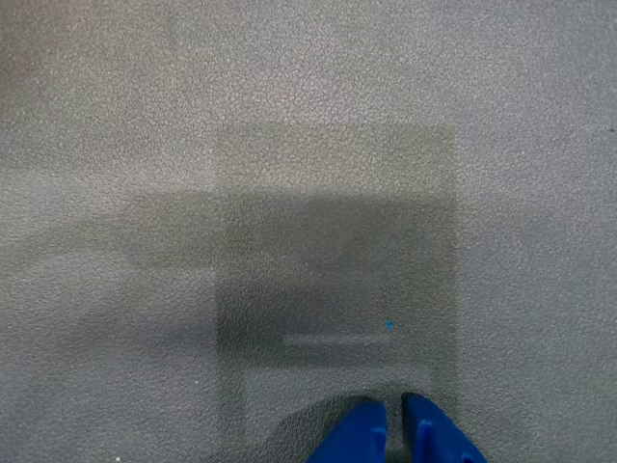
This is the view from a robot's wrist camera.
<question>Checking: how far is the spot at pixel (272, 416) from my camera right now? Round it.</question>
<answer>9 cm</answer>
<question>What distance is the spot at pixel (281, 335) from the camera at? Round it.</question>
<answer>9 cm</answer>
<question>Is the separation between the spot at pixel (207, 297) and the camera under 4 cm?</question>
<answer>no</answer>
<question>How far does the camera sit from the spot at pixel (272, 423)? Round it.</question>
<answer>9 cm</answer>
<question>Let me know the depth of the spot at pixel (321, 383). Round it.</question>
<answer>9 cm</answer>
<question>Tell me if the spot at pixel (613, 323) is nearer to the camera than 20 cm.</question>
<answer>yes</answer>
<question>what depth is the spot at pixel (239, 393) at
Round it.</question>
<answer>9 cm</answer>
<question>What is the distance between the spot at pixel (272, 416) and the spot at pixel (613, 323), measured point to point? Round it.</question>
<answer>10 cm</answer>
